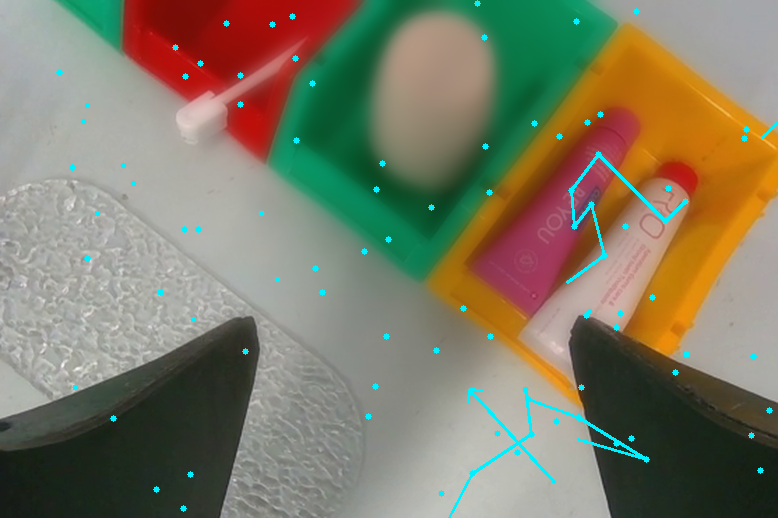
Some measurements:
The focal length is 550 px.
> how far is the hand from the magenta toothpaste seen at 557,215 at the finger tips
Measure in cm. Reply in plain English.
19.1 cm.
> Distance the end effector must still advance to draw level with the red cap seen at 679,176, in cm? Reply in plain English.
Approximately 17.6 cm.
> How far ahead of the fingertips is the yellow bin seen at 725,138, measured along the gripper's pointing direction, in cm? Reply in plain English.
Approx. 16.9 cm.
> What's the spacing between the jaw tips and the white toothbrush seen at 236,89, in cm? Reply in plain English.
It measures 23.3 cm.
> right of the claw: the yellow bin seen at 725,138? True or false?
True
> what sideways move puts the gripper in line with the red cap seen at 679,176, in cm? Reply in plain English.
From here, 16.5 cm right.
